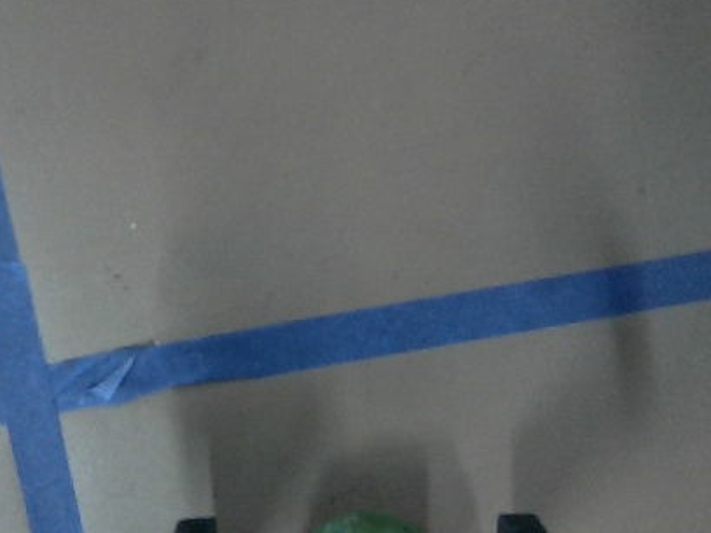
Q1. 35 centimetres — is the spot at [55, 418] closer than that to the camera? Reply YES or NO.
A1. YES

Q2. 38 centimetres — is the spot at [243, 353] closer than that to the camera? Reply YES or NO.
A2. YES

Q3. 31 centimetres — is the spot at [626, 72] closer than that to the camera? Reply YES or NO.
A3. YES

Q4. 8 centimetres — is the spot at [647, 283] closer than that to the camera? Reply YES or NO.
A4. NO

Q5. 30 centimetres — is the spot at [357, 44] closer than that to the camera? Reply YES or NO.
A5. YES

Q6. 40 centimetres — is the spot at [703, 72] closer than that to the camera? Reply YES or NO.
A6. YES

